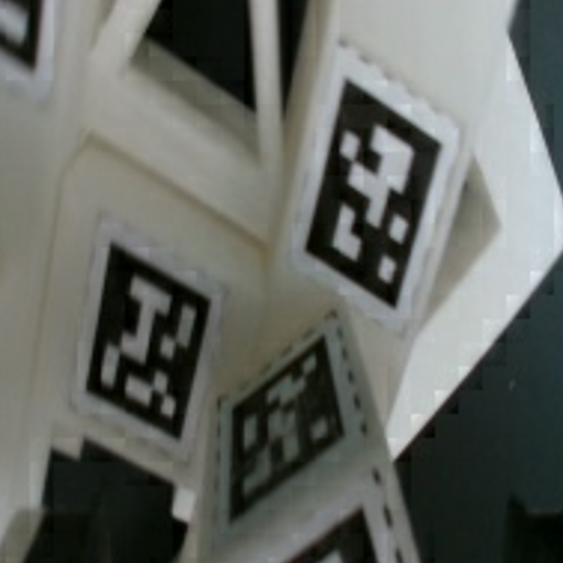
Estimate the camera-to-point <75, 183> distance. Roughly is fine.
Somewhere near 93 mm.
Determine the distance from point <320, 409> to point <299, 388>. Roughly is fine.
Around 7 mm, point to point.
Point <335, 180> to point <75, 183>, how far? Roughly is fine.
Somewhere around 51 mm.
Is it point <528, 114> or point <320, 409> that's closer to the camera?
Point <320, 409>.
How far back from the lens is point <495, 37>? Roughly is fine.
The camera is 89 mm from point <495, 37>.
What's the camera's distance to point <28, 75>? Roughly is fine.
Somewhere near 90 mm.
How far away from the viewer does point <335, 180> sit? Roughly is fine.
That's 91 mm.
